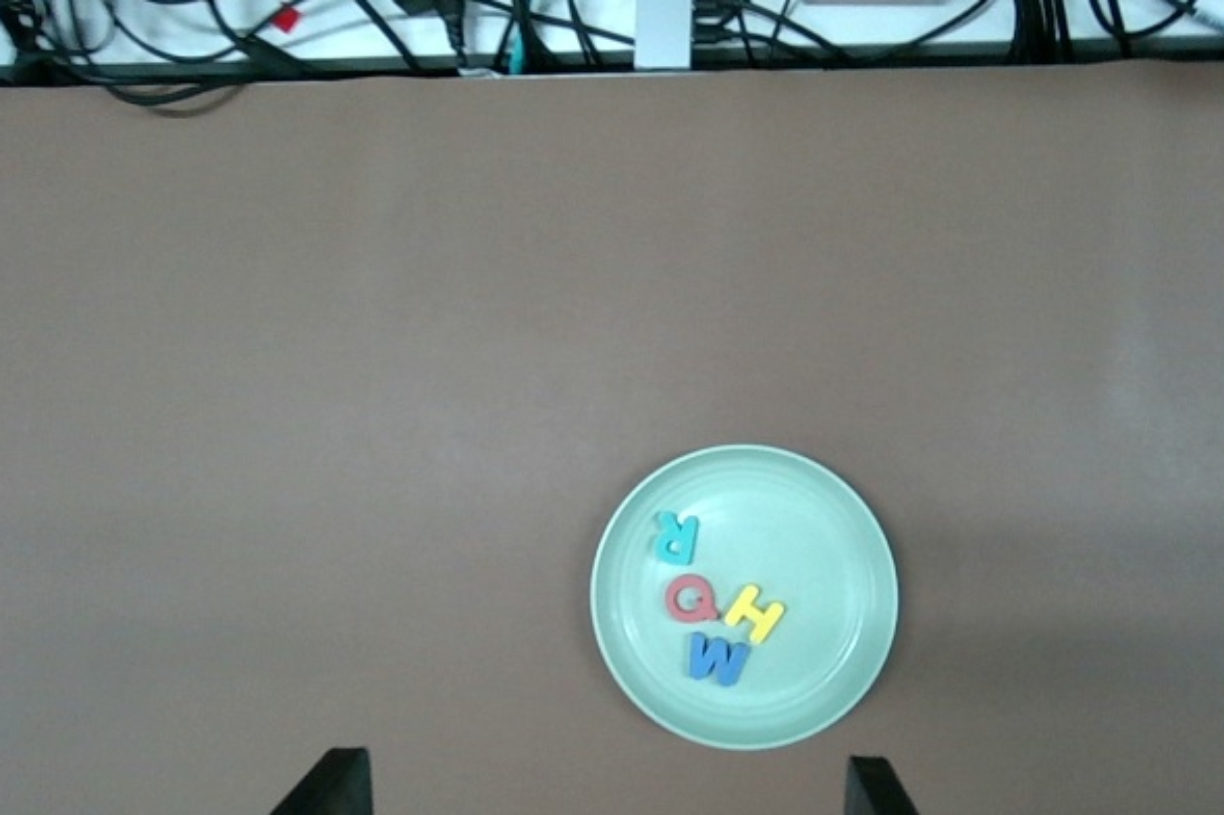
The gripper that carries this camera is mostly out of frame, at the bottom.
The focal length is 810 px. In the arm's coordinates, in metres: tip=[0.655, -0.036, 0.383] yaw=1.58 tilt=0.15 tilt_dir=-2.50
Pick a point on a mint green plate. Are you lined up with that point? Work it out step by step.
Mint green plate: pixel (786, 529)
Going straight down, the gripper lands at: (697, 599)
Error right in the image ≈ 0.060 m
Error up in the image ≈ 0.046 m
Image right, in the arm's axes = (cos(yaw), sin(yaw)) = (cos(1.58), sin(1.58)) = (-0.009, 1.000)
Image up, in the arm's axes = (-sin(yaw), cos(yaw)) = (-1.000, -0.009)
Move = error right × image right + error up × image up = 0.060 × (-0.009, 1.000) + 0.046 × (-1.000, -0.009) = (-0.047, 0.060) m
Goal = tip + move = (0.655, -0.036) + (-0.047, 0.060) = (0.608, 0.024) m
Length of the move = √((-0.047)² + 0.060²) = 0.076 m
Lined up (within 0.02 m)? 0.076 ≥ 0.02, so no
